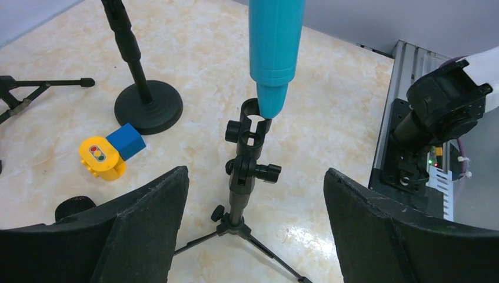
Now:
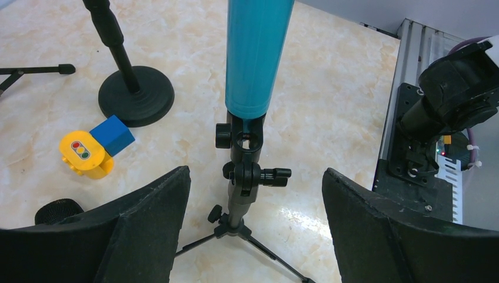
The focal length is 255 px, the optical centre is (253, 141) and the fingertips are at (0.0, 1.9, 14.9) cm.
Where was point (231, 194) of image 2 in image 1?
[231, 185]
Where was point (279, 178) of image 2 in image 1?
[270, 173]
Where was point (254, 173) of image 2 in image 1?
[250, 165]
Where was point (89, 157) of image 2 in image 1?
[104, 160]
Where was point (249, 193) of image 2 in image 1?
[244, 182]
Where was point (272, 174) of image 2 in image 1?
[266, 169]
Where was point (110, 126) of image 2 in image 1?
[124, 132]
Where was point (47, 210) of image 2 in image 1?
[65, 207]
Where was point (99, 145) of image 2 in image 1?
[114, 149]
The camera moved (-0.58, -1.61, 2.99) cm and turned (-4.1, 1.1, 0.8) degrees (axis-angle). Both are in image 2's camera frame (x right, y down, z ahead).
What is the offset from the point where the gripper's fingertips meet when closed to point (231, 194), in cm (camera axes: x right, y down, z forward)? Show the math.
In image 1: (231, 185)
Lens distortion: small
With the camera's turn undone = (231, 185) rotated by (4.1, -1.1, -0.8) degrees = (227, 167)
Shift in y = 167 − 194 = -27 px
Pixels from centre = 167 − 141 = 26 px
Depth = (focal length × move down − pixels from centre × move ahead) ÷ shift = (255 × (-1.61) − 26 × 2.99) ÷ (-27) = (-410.55 − 77.74) ÷ (-27) = -488.29 ÷ (-27) = 18.1 cm
Right of the camera = (x − centre x) × depth ÷ focal length = (231 − 253) × 18.1 ÷ 255 = -1.6 cm
Down from the camera = (y − centre y) × depth ÷ focal length = (194 − 141) × 18.1 ÷ 255 = 3.8 cm
Offset = (right, down, depth) − fingertips = (-1.6, 3.8, 18.1) − (0.0, 1.9, 14.9) = (-1.6, 1.9, 3.2) cm
If I closed now, would that point be between the fingertips? no
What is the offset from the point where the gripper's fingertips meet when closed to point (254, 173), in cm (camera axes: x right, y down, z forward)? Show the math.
In image 1: (250, 165)
Lens distortion: small
With the camera's turn undone = (250, 165) rotated by (4.1, -1.1, -0.8) degrees = (245, 147)
Shift in y = 147 − 173 = -26 px
Pixels from centre = 147 − 141 = 6 px
Depth = (focal length × move down − pixels from centre × move ahead) ÷ shift = (255 × (-1.61) − 6 × 2.99) ÷ (-26) = (-410.55 − 17.94) ÷ (-26) = -428.49 ÷ (-26) = 16.5 cm
Right of the camera = (x − centre x) × depth ÷ focal length = (254 − 253) × 16.5 ÷ 255 = 0.1 cm
Down from the camera = (y − centre y) × depth ÷ focal length = (173 − 141) × 16.5 ÷ 255 = 2.1 cm
Offset = (right, down, depth) − fingertips = (0.1, 2.1, 16.5) − (0.0, 1.9, 14.9) = (0.1, 0.2, 1.6) cm
If I closed now, would that point be between the fingertips? maybe
